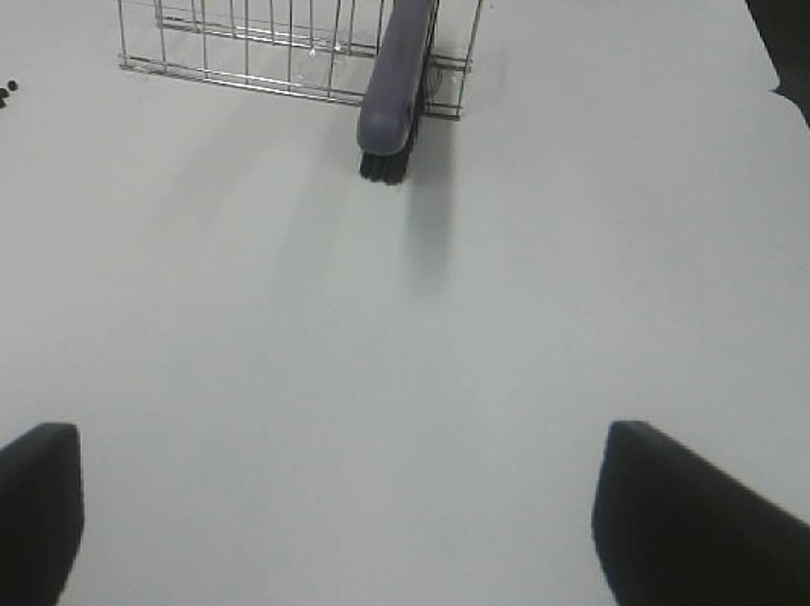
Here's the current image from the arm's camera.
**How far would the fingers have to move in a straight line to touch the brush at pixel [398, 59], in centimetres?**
41.3 cm from the fingertips.

